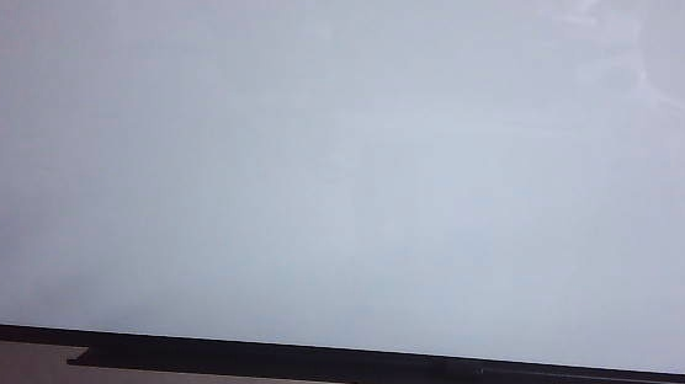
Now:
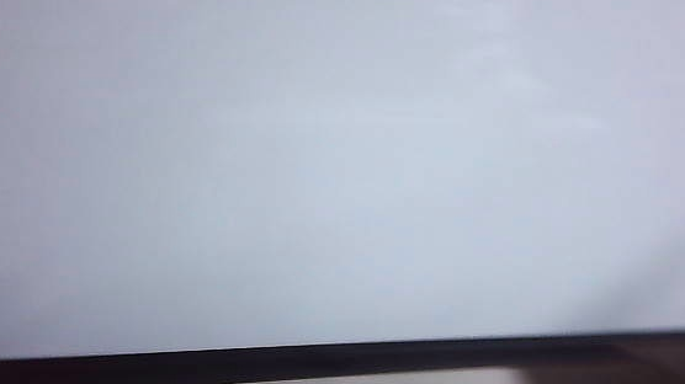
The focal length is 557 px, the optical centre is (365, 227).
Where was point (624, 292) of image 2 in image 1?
out of view
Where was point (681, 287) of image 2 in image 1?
out of view
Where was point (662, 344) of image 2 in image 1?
out of view
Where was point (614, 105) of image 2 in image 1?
out of view
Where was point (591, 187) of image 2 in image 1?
out of view
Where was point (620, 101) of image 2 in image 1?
out of view
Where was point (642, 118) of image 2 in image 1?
out of view
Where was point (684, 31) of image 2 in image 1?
out of view
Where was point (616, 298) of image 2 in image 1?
out of view
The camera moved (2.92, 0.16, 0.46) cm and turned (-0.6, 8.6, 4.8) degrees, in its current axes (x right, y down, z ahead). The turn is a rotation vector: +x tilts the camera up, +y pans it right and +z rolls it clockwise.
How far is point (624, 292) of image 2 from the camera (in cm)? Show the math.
In image 1: out of view, so can't triangulate
Estimated depth ~ 50.0 cm
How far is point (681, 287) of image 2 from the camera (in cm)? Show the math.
In image 1: out of view, so can't triangulate
Estimated depth ~ 51.3 cm
